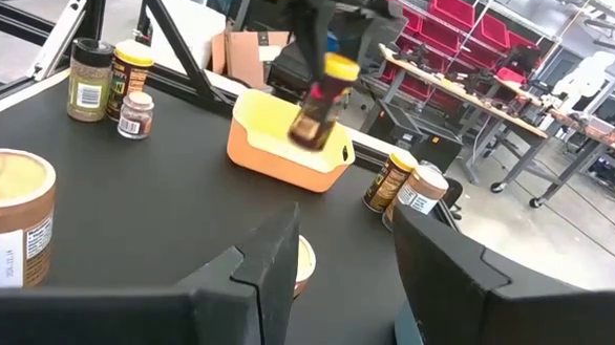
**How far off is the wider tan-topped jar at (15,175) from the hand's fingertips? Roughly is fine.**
24 cm

